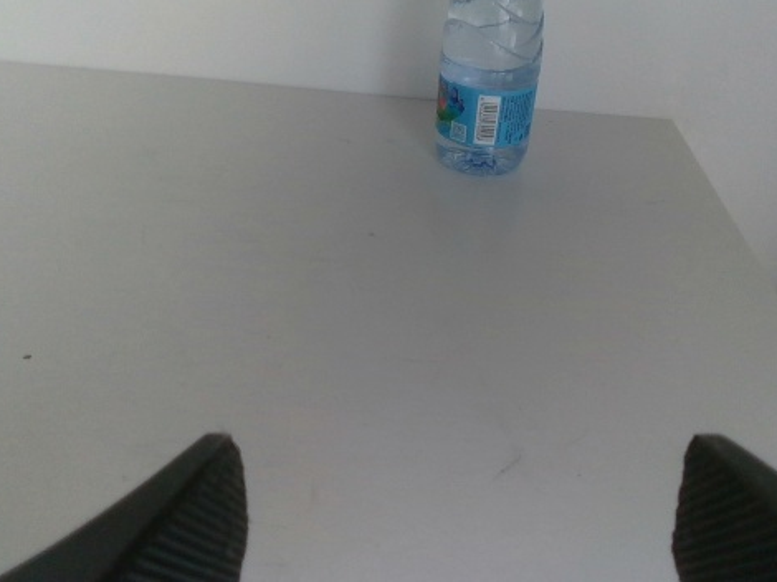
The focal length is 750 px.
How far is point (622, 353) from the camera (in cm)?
38.3
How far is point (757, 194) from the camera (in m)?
0.686
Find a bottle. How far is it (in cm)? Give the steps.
Location: (495, 27)
Edges: (441, 76), (536, 83)
Size in pixels = sqrt((536 - 441)^2 + (83 - 76)^2) = 95 px
Physical size ≈ 6.3 cm
Depth = focal length * physical size / size in pixels = 750 * 6.3 / 95 = 49.7 cm
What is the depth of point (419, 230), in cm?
46.3
